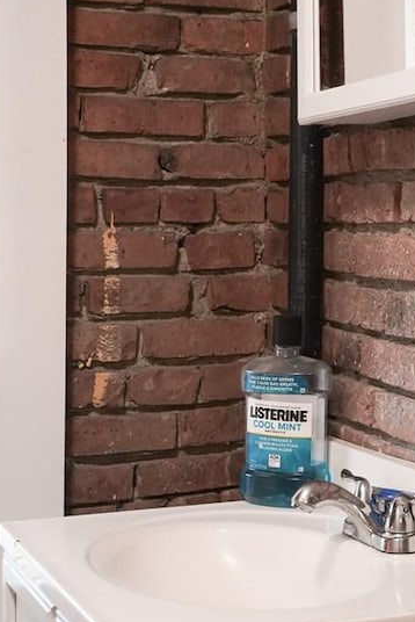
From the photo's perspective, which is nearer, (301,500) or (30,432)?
(301,500)

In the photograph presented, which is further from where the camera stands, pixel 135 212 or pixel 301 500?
pixel 135 212

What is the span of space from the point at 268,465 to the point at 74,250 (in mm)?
472

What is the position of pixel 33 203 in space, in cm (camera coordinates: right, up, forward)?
(-28, 17, 178)

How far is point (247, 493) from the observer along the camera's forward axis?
5.69 ft

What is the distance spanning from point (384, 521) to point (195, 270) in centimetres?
62

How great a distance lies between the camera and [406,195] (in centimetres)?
162

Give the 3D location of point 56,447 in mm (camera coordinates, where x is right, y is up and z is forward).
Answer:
(-244, -220, 1806)

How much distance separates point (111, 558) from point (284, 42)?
3.00ft

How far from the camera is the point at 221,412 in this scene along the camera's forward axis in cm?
193

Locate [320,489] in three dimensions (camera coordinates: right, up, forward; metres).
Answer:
(0.14, -0.22, 1.42)

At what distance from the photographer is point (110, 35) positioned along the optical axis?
184cm

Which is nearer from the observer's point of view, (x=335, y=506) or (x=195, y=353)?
(x=335, y=506)

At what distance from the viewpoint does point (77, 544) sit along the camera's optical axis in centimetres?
147

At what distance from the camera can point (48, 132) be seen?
1.78 metres

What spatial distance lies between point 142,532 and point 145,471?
32 cm

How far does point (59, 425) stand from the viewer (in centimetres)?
181

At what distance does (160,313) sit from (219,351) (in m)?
0.12

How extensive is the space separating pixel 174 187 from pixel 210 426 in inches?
16.2

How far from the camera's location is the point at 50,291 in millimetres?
1794

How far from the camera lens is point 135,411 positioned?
188 cm
